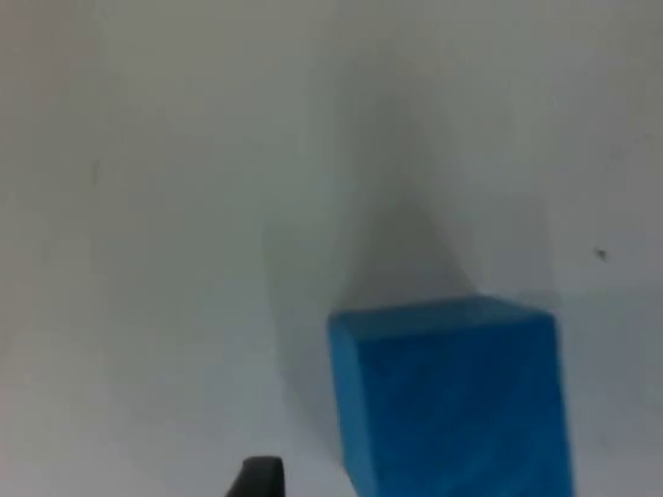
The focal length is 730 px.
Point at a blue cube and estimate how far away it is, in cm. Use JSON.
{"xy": [448, 389], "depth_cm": 17.6}
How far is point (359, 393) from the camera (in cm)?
17.9
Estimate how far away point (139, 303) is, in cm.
21.3
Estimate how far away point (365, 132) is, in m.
0.22
